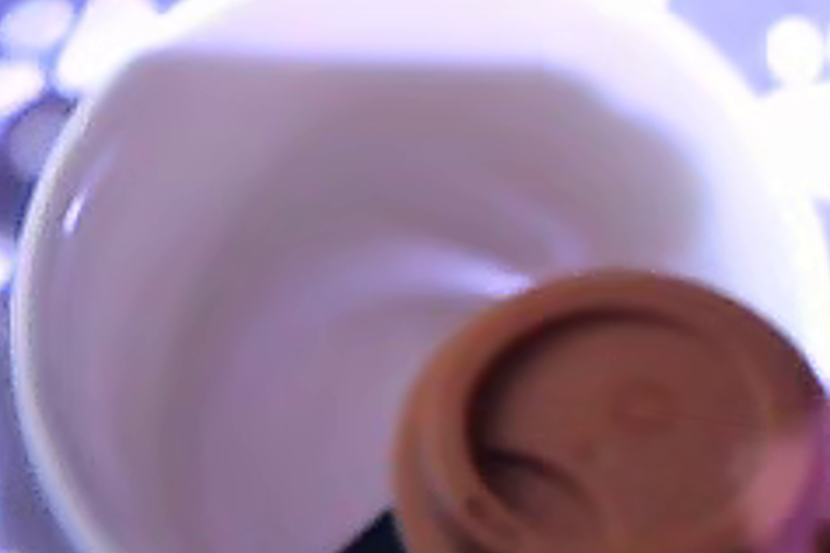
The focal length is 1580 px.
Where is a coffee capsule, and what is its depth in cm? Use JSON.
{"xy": [618, 491], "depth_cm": 9.1}
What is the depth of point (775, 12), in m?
0.27
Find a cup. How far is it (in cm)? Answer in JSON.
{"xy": [418, 285], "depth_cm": 21.7}
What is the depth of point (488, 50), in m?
0.18
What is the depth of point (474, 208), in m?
0.21
